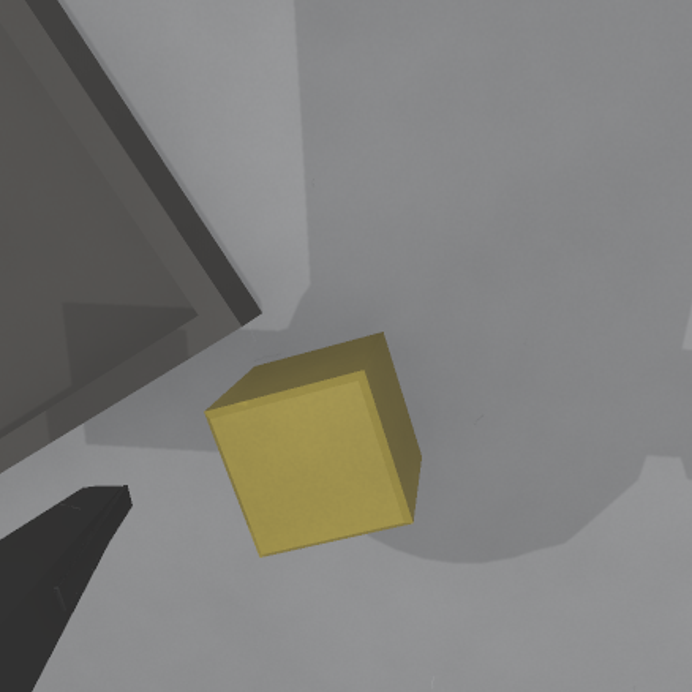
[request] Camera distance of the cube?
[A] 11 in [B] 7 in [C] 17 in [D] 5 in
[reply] [D] 5 in
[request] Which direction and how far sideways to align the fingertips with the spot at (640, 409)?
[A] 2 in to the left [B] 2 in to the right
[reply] [B] 2 in to the right
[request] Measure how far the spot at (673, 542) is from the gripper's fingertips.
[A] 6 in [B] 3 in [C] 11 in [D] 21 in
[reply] [B] 3 in
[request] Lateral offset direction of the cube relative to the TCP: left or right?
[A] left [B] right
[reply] [A] left
